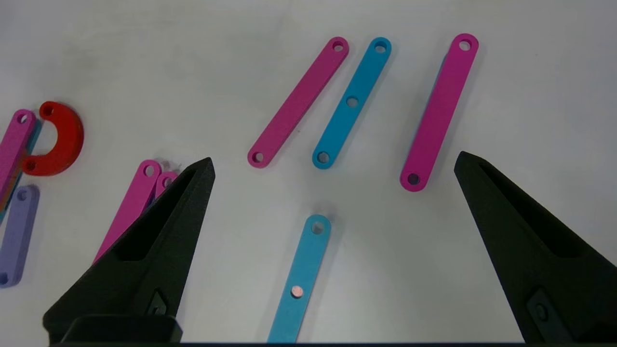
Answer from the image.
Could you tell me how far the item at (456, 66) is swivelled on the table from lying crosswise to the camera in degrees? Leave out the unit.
67
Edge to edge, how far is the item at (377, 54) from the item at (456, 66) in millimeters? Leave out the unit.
41
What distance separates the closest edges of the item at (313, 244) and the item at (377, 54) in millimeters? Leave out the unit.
37
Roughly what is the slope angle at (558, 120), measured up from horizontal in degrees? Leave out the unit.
0
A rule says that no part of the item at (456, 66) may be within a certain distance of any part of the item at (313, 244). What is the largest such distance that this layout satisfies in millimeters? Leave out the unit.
60
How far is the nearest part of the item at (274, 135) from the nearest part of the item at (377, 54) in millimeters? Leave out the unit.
13
